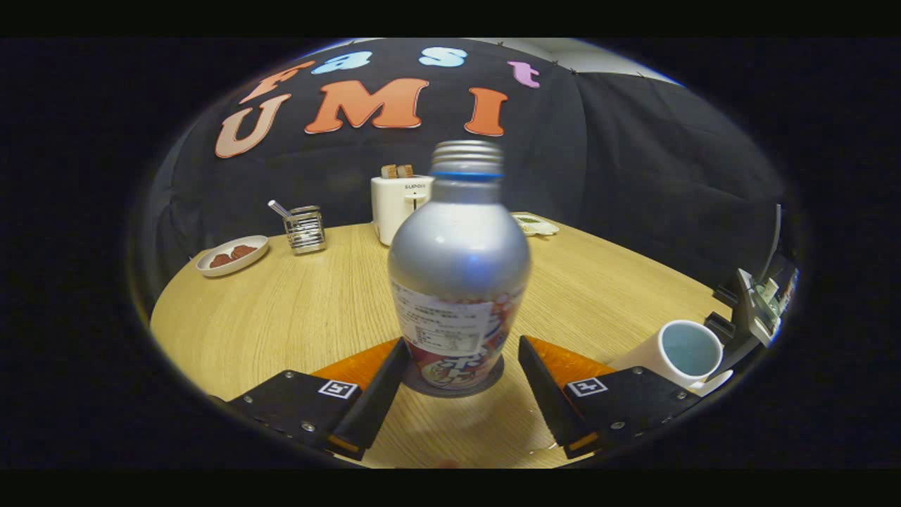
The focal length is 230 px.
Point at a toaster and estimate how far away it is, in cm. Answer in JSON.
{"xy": [397, 203], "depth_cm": 37.1}
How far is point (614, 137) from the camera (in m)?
0.526
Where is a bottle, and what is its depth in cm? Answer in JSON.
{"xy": [458, 282], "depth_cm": 8.5}
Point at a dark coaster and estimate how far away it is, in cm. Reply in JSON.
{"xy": [493, 380], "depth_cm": 15.9}
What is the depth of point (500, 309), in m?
0.097
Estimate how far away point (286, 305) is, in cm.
23.2
